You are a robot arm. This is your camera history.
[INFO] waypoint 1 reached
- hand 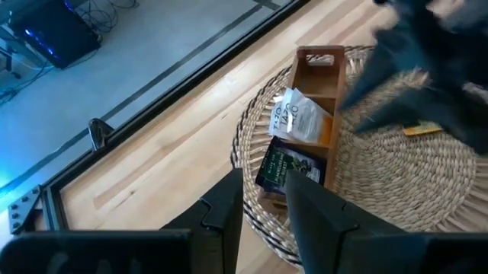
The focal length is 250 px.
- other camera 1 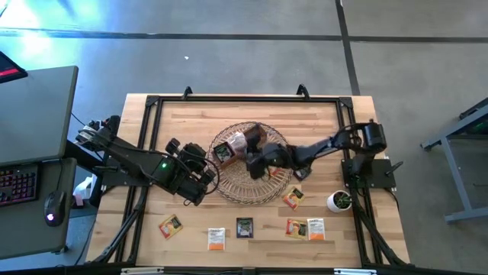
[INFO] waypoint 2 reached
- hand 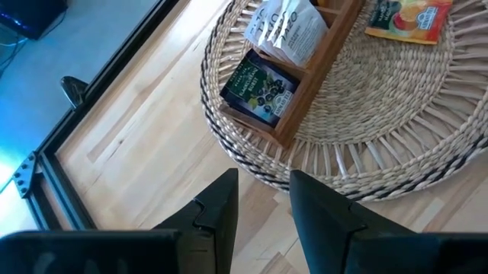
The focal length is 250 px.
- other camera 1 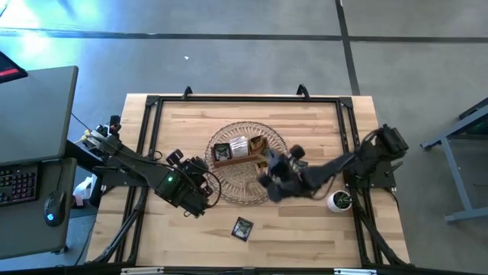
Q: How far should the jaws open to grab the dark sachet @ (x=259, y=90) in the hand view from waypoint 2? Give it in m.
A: 0.071 m.
